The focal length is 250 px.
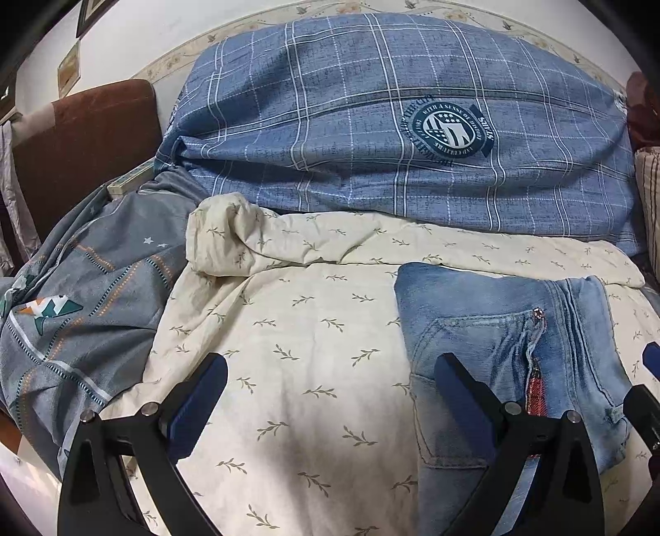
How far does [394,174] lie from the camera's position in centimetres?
35.1

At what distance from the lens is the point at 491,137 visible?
0.302 metres

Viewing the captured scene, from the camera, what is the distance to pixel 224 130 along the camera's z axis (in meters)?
0.382

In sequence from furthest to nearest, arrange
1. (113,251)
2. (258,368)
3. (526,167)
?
(526,167) > (113,251) > (258,368)

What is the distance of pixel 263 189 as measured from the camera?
15.96 inches

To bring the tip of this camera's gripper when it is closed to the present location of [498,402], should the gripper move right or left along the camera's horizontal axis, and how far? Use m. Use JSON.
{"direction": "right", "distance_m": 0.060}

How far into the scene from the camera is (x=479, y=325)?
16.1 cm

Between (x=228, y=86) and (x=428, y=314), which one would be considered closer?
(x=428, y=314)

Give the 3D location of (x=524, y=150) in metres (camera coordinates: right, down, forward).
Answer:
(0.334, -0.229, 0.293)

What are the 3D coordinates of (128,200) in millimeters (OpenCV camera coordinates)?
(-350, -145, 321)

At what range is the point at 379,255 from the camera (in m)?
0.340

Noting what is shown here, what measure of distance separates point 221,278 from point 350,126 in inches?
12.04

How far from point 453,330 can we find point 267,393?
15.9 cm

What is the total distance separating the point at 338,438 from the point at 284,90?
50.9cm

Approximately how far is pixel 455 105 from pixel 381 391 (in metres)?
0.442

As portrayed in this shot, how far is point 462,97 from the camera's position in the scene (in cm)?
30.2

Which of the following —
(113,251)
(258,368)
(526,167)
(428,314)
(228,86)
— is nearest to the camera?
(428,314)

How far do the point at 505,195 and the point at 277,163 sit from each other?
37.5cm

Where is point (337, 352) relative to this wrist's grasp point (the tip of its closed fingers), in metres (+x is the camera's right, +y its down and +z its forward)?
(0.008, 0.029, 0.100)

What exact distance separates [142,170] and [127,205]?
14.0cm

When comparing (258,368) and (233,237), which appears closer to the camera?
(258,368)

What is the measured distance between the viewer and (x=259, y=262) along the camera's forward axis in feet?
1.088

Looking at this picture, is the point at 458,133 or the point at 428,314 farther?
the point at 458,133

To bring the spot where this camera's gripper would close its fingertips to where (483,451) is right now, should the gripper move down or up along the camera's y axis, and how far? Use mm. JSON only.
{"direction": "down", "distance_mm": 20}

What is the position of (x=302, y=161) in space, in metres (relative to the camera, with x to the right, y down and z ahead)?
(-0.040, -0.184, 0.351)

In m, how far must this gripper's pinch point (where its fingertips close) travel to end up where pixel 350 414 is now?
0.086

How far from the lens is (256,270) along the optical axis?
32.7cm
